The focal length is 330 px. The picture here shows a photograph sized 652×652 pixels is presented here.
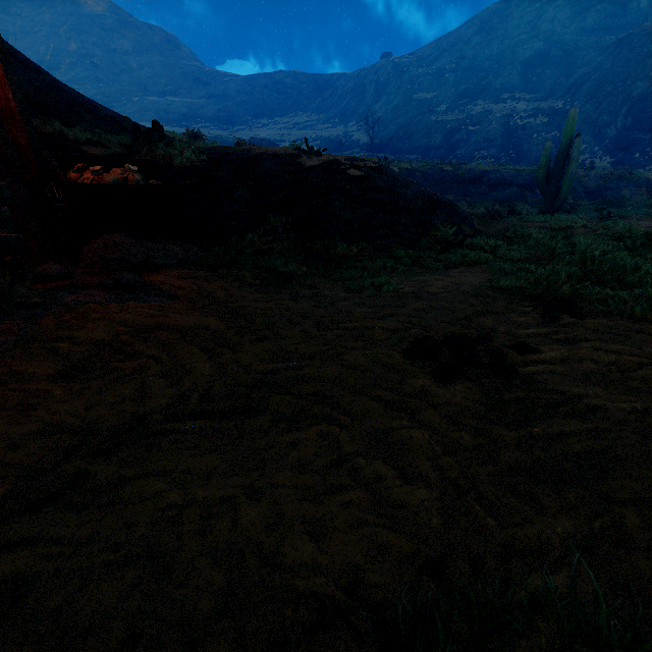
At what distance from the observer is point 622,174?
69.6 ft

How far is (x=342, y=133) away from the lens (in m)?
64.7

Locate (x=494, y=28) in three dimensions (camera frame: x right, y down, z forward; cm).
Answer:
(3417, -6039, 6606)

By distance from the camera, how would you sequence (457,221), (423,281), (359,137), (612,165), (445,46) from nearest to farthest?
(423,281) → (457,221) → (612,165) → (359,137) → (445,46)

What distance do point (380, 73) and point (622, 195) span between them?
73936 millimetres

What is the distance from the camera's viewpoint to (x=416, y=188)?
8234 mm

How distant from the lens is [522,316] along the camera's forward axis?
9.53 feet

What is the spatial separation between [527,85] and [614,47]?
36.2ft

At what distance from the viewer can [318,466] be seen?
1.27 metres

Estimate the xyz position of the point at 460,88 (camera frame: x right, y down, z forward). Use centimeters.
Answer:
(2385, -4203, 5759)

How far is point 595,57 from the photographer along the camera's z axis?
4719 cm

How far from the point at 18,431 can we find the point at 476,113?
202ft

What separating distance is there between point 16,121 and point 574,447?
22.5 ft

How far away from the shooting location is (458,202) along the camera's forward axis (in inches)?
755

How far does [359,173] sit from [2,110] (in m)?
6.05

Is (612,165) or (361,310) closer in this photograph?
(361,310)

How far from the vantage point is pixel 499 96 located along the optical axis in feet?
174

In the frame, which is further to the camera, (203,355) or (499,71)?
(499,71)

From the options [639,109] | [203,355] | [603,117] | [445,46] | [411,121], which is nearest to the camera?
[203,355]

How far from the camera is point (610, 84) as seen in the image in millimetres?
40062

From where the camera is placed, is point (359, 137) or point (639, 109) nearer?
point (639, 109)

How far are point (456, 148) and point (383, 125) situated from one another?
73.7 ft

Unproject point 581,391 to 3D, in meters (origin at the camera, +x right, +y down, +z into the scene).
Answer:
(1.31, 0.34, 1.68)
